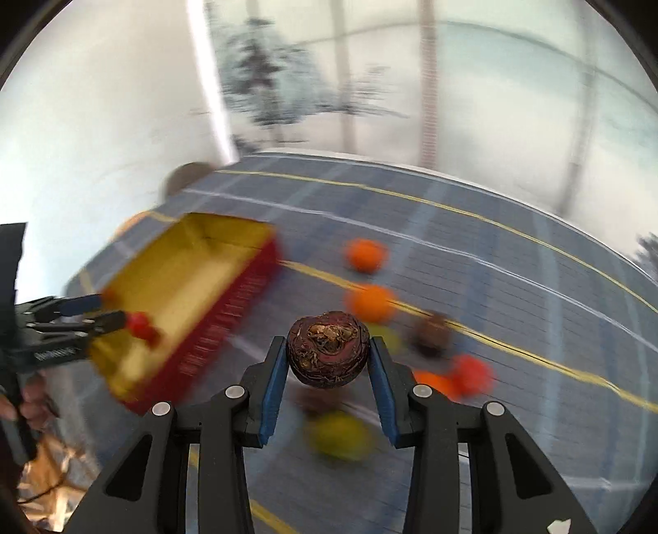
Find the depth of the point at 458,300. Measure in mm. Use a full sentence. The range from the camera to the point at 458,300 is 228 millimetres.
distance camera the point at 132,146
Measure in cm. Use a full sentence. In camera coordinates, the point at 132,146 has a depth of 107.2 centimetres.
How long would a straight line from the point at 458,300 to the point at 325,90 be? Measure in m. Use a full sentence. The point at 325,90 lies at a distance from the point at 458,300 of about 1.163 metres.
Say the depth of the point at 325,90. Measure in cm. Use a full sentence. The point at 325,90 lies at roughly 94.7 centimetres from the camera.
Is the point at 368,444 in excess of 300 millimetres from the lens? no
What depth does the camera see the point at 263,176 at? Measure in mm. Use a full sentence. The estimated depth of the point at 263,176 from the camera is 504 millimetres.
